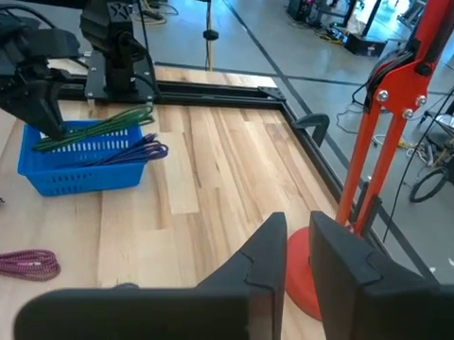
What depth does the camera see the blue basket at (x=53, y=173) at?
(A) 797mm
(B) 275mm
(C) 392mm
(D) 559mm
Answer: (C)
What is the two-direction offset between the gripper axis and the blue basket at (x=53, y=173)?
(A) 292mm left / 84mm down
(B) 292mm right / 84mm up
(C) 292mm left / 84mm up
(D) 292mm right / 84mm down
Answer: (A)
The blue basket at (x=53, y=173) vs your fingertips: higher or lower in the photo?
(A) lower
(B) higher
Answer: (B)
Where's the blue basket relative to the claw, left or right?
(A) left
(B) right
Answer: (A)
